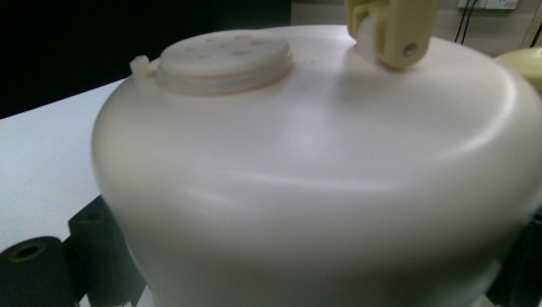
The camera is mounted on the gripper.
greater camera distance (the spot at pixel (151,18), the spot at pixel (528,284)):
spot at pixel (151,18)
closer one (the spot at pixel (61,53), the spot at pixel (67,159)):
spot at pixel (67,159)
the spot at pixel (45,156) distance from viewpoint (cm):
24.5
